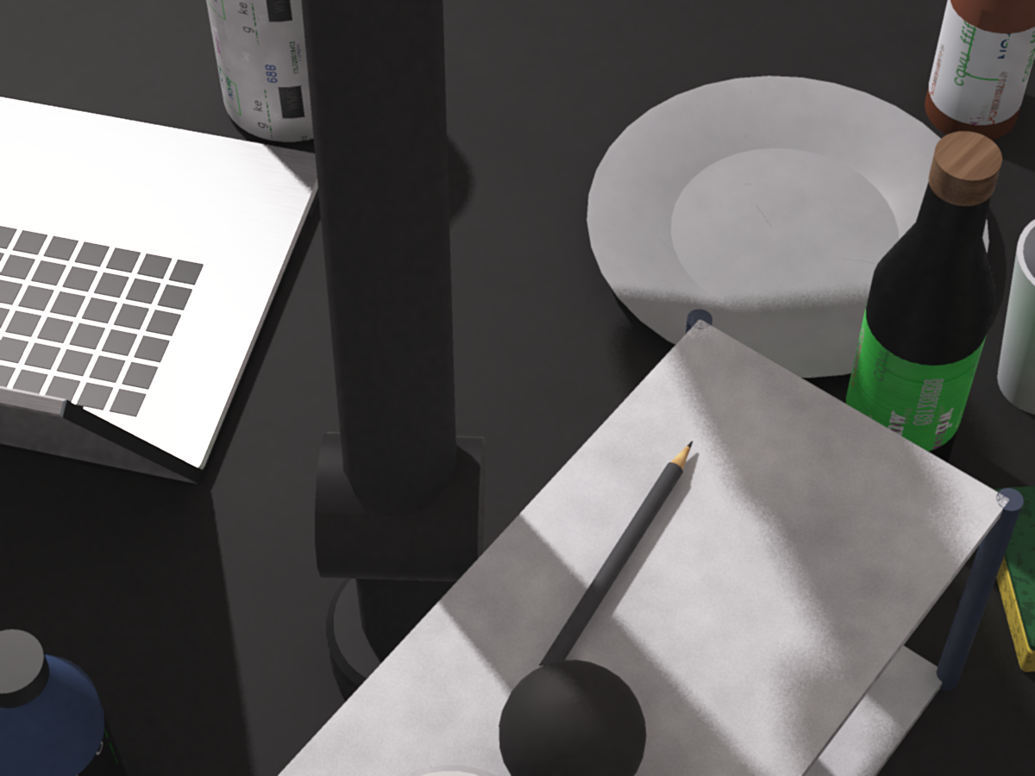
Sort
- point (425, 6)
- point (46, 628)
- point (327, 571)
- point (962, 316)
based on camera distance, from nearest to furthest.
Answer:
point (425, 6) < point (327, 571) < point (962, 316) < point (46, 628)

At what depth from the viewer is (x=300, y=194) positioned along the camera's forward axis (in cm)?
117.4

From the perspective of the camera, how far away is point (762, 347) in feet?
3.624

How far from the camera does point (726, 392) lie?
898 mm

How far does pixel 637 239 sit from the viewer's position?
1154mm

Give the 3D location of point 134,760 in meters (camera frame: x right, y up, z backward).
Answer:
(-0.187, -0.181, -0.970)

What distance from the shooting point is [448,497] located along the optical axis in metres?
0.864

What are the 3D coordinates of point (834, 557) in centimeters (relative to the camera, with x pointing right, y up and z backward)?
(13.4, -7.2, -84.6)

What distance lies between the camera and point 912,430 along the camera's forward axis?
1.011 metres

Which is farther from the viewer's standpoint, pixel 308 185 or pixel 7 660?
pixel 308 185

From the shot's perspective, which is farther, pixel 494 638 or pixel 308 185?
pixel 308 185

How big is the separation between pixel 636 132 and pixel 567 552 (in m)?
0.419

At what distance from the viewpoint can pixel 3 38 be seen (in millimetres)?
1270

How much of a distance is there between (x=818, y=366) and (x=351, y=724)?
401mm

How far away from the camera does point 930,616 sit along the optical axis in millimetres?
1016

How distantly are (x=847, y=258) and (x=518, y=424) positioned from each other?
0.729 feet

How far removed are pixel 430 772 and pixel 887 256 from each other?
41.6 cm
